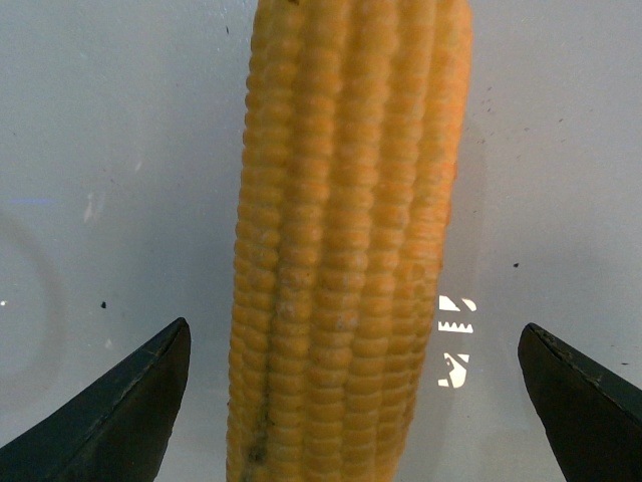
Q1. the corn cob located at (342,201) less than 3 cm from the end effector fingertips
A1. no

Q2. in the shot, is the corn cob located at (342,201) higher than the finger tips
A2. yes

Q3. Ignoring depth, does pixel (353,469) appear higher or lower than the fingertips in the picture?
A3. lower

